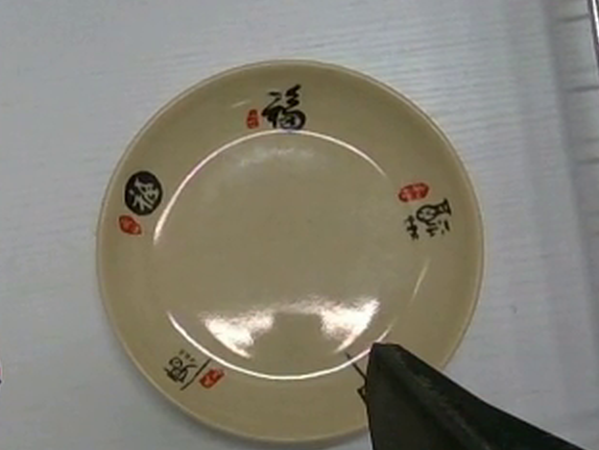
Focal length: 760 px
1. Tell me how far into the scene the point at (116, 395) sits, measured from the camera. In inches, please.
It's 12.0 inches away.
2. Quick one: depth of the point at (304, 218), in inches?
It's 12.4 inches away.
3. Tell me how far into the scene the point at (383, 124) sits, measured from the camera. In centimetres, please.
It's 31.5 centimetres away.
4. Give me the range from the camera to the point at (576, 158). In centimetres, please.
Estimated at 32.3 centimetres.
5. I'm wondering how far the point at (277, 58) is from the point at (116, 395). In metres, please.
Somewhere around 0.157 metres.
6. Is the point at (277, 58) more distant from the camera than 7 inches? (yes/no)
Yes.
